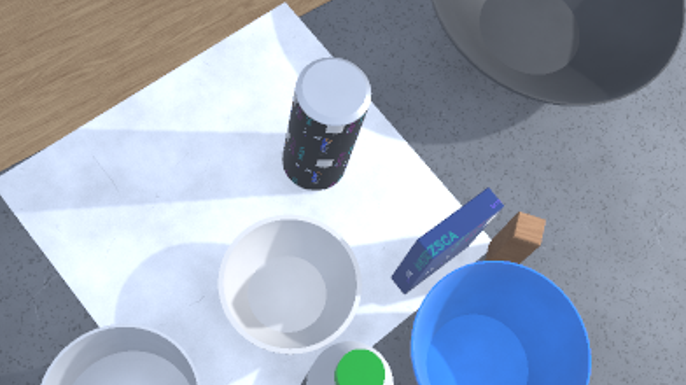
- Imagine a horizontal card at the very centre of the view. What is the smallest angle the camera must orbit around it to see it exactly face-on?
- 22°
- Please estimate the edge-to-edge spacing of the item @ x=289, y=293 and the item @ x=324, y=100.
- 36 millimetres
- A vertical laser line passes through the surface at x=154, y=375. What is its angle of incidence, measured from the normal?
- 0°
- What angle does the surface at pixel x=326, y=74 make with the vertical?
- 90°
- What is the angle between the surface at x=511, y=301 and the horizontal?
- 66°
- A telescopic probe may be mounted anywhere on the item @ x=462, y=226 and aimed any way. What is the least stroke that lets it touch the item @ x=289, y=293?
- 32 millimetres
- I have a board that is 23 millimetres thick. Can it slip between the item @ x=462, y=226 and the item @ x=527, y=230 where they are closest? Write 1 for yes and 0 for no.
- 0
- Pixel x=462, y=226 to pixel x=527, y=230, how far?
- 61 millimetres
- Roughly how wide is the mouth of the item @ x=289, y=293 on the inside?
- 98 millimetres
